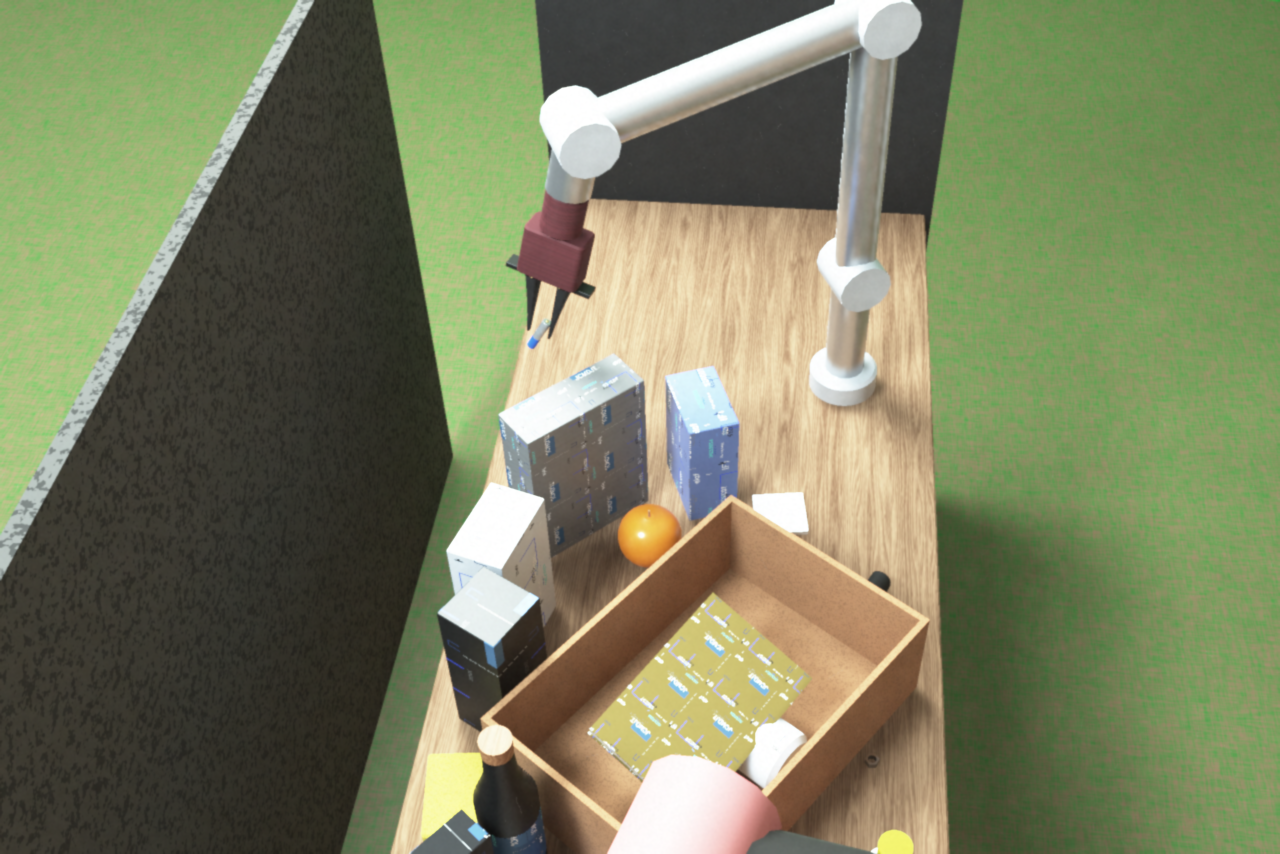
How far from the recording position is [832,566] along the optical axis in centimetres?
149.6

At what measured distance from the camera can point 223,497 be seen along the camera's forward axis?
1556 mm

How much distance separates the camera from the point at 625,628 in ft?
4.948

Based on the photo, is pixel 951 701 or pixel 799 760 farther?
pixel 951 701

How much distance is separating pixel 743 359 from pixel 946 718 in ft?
2.345

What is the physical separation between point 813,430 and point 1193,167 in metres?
1.829

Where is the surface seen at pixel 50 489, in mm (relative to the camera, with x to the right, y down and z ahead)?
(-491, 52, 1185)

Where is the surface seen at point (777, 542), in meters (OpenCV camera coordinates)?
(0.149, 0.125, 1.543)

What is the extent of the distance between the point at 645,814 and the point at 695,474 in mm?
752

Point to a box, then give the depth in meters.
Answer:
(701, 440), 1.605 meters

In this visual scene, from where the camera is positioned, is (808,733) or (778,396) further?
(778,396)

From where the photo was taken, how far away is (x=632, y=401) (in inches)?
62.49

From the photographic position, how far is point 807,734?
1.487 meters

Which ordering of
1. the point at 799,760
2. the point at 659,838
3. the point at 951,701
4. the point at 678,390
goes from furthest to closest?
the point at 951,701
the point at 678,390
the point at 799,760
the point at 659,838

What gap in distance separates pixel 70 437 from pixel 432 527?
1301 millimetres

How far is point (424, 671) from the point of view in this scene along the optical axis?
90.58 inches

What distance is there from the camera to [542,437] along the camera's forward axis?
1524 mm

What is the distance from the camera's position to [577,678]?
4.848ft
